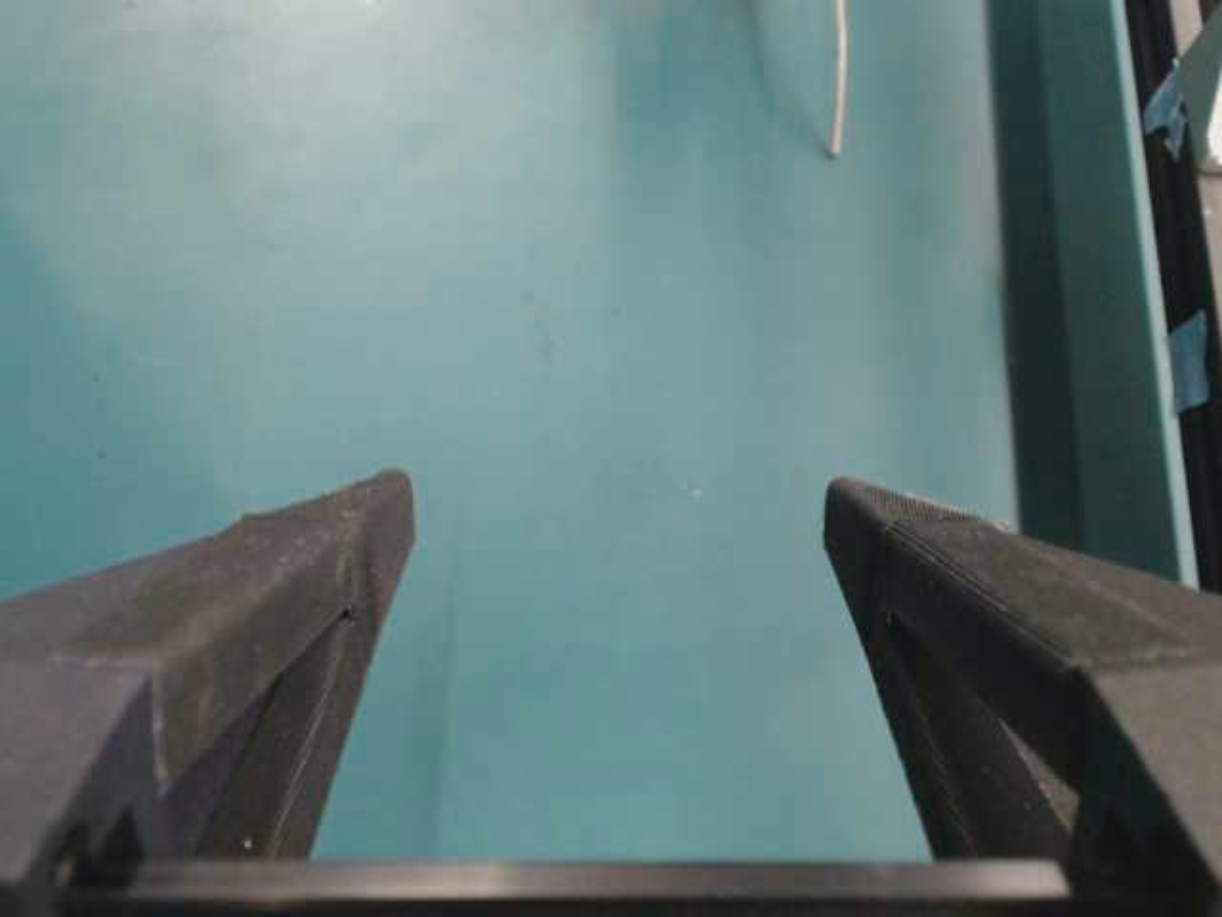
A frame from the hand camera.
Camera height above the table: 9 in
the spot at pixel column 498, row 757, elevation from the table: 0 in
